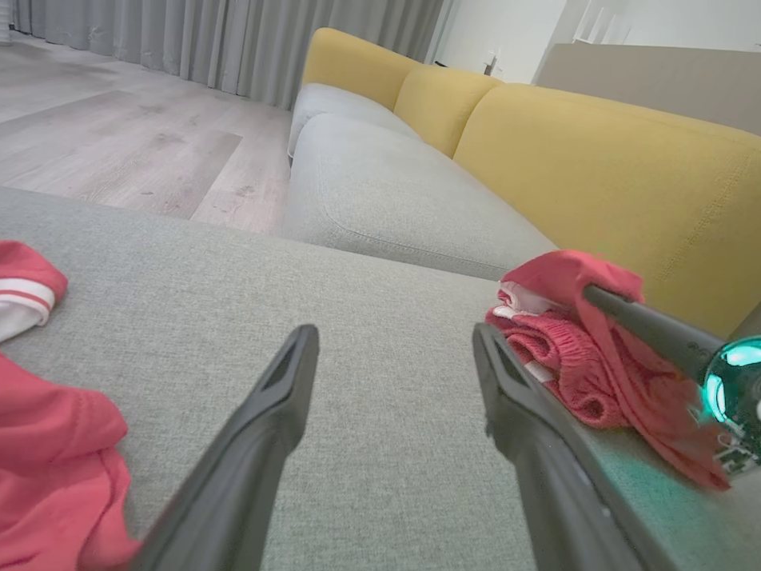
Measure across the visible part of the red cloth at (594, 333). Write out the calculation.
True size ≈ 17.1 cm
Edges: (527, 263), (713, 456)
Size in pixels = √((713 - 527)² + (456 - 263)²) = 268 px
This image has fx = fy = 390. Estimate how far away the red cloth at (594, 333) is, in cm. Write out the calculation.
Distance from the camera = focal length × true size / size in pixels = 390 × 17.1 / 268 = 24.9 cm
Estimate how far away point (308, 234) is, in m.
0.630
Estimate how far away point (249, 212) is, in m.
1.302
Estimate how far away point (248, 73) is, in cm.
303.7
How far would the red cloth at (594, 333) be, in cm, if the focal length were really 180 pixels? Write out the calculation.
Distance from the camera = focal length × true size / size in pixels = 180 × 17.1 / 268 = 11.5 cm
